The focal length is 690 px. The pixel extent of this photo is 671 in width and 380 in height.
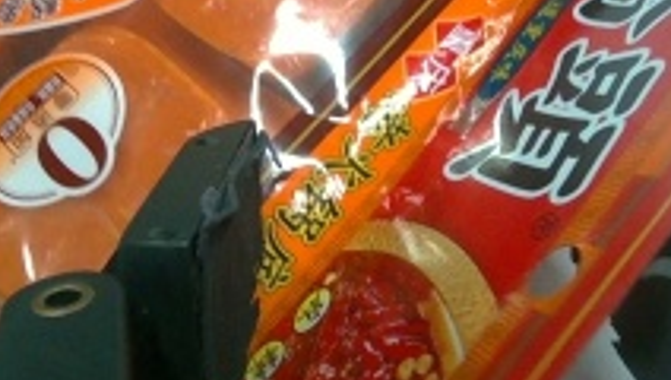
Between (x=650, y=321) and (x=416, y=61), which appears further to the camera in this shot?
(x=416, y=61)

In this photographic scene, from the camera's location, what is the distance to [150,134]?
0.466ft

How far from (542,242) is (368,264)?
1.24 inches

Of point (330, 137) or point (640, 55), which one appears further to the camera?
point (330, 137)

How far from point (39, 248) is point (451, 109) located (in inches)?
3.39

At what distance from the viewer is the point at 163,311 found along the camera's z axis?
0.077 meters

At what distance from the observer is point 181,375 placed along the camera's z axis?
7.9cm

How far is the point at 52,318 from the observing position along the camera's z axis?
69 mm

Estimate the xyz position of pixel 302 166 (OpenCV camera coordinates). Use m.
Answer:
(-0.006, -0.005, 0.135)

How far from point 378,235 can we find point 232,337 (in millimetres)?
45

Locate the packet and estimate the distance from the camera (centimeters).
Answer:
(580,150), 11.1 centimeters

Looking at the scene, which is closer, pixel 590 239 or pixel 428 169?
pixel 590 239

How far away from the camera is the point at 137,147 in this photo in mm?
142

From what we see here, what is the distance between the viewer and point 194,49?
0.481 ft

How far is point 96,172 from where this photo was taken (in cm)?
14.2

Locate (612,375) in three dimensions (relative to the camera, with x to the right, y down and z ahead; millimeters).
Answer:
(48, 32, 120)

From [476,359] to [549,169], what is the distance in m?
0.033

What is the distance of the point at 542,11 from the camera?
132mm
